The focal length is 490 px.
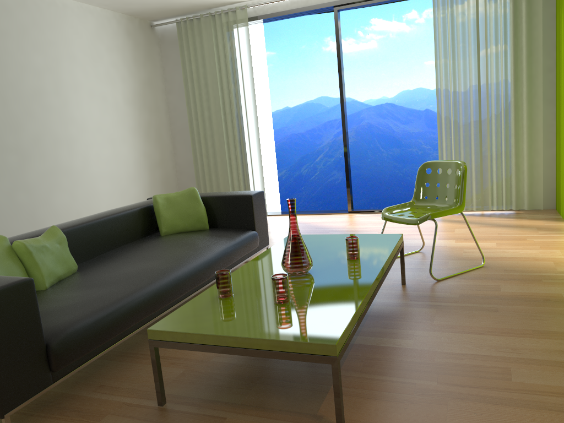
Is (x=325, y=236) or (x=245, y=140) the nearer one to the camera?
(x=325, y=236)

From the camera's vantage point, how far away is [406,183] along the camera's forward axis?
464 inches

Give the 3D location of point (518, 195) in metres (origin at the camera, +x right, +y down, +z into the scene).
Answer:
(2.49, -0.17, 5.15)

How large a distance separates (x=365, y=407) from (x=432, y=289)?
1.41m

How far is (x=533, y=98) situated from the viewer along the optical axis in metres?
4.93

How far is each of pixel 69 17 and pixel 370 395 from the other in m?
4.88

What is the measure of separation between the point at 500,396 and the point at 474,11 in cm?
426

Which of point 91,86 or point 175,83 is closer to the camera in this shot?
point 91,86

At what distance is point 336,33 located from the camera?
5678mm

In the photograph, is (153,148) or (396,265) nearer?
(396,265)

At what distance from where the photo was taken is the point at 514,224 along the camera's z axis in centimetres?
465

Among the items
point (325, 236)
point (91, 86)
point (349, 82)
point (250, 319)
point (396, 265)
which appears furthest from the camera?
point (349, 82)

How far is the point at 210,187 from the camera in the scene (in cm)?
652

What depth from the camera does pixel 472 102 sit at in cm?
513

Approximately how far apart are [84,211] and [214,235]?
225cm

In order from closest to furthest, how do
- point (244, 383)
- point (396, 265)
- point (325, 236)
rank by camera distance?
point (244, 383), point (325, 236), point (396, 265)

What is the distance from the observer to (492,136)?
16.9ft

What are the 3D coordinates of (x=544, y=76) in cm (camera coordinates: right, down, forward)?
(268, -138, 497)

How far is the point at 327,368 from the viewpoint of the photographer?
2.26m

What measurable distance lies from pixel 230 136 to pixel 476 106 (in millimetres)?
2928

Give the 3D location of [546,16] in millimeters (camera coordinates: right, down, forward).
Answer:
(2637, -1945, 4867)

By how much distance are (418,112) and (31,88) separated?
882cm

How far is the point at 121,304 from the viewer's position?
7.88ft
